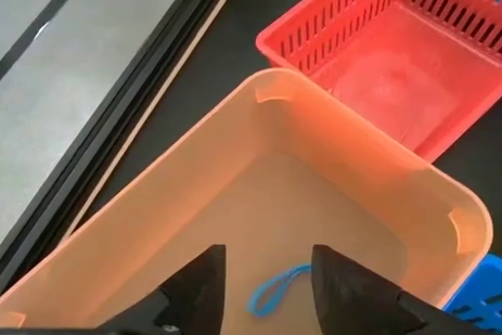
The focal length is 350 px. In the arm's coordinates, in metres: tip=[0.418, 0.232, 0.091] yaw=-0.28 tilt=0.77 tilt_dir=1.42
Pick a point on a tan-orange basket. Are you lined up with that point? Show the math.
Tan-orange basket: at (367, 153)
Where the gripper would land if it went straight down: (278, 299)
Offset right in the image: about 0.046 m
Offset up in the image: about 0.062 m
Image right, in the arm's axes = (cos(yaw), sin(yaw)) = (cos(-0.28), sin(-0.28)) = (0.961, -0.276)
Image up, in the arm's axes = (-sin(yaw), cos(yaw)) = (0.276, 0.961)
Move = offset right * image right + offset up * image up = 0.046 * (0.961, -0.276) + 0.062 * (0.276, 0.961) = (0.061, 0.047) m
Goal = tip + move = (0.418, 0.232) + (0.061, 0.047) = (0.479, 0.279) m
Length of the move = sqrt(0.061^2 + 0.047^2) = 0.077 m
Lined up (within 0.02 m)? 0.077 >= 0.02, so no
